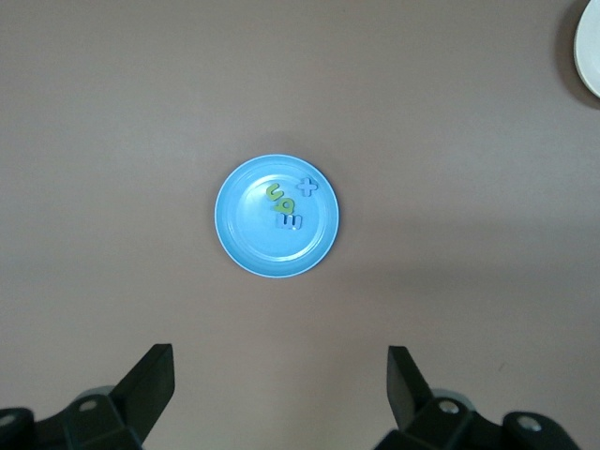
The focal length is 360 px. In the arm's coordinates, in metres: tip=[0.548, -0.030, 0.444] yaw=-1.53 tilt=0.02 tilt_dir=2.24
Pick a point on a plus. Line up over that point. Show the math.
Plus: pixel (305, 187)
Going straight down, the gripper lands at: (300, 240)
Offset right in the picture ≈ 0.010 m
Offset up in the picture ≈ 0.088 m
Picture right, in the arm's axes = (cos(yaw), sin(yaw)) = (cos(-1.53), sin(-1.53)) = (0.041, -0.999)
Picture up, in the arm's axes = (-sin(yaw), cos(yaw)) = (0.999, 0.041)
Move = offset right × picture right + offset up × picture up = 0.010 × (0.041, -0.999) + 0.088 × (0.999, 0.041) = (0.088, -0.006) m
Goal = tip + move = (0.548, -0.030) + (0.088, -0.006) = (0.636, -0.036) m
Length of the move = √(0.088² + (-0.006)²) = 0.088 m
Lined up to begin with (within 0.02 m)? 0.088 ≥ 0.02, so no
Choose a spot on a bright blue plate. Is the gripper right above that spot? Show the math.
Bright blue plate: pixel (276, 208)
Going straight down, the gripper lands at: (300, 240)
Offset right in the picture ≈ -0.040 m
Offset up in the picture ≈ 0.054 m
Picture right, in the arm's axes = (cos(yaw), sin(yaw)) = (cos(-1.53), sin(-1.53)) = (0.041, -0.999)
Picture up, in the arm's axes = (-sin(yaw), cos(yaw)) = (0.999, 0.041)
Move = offset right × picture right + offset up × picture up = -0.040 × (0.041, -0.999) + 0.054 × (0.999, 0.041) = (0.052, 0.042) m
Goal = tip + move = (0.548, -0.030) + (0.052, 0.042) = (0.600, 0.012) m
Length of the move = √(0.052² + 0.042²) = 0.067 m
Lined up (within 0.02 m)? 0.067 ≥ 0.02, so no
